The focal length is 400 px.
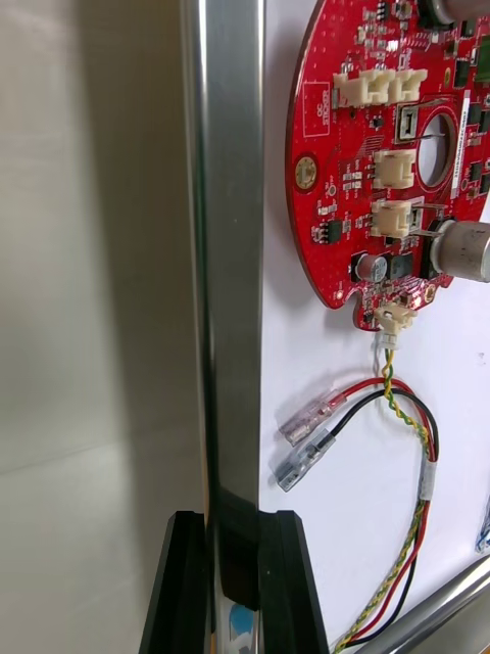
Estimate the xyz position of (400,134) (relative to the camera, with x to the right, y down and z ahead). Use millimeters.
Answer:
(49, -57, 119)

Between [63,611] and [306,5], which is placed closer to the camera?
[306,5]

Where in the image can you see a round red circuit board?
(398, 154)

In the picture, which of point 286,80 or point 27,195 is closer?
point 27,195

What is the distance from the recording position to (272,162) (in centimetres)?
11.2

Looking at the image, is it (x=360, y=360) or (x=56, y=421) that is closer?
(x=56, y=421)

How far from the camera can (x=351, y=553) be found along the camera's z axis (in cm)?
20.4

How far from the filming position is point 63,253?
3.52 inches

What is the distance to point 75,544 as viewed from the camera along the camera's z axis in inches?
4.56

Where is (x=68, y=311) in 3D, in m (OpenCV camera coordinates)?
(-0.039, -0.004, 0.094)

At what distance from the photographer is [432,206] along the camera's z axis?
13.4 centimetres

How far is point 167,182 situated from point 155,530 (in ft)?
0.352

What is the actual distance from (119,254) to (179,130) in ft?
0.106

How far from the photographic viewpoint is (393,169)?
0.381 ft

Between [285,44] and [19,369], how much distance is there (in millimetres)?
104

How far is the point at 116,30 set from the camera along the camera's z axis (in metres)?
0.081

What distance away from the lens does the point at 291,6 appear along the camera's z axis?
0.101 meters

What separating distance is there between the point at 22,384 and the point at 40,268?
2.8 centimetres
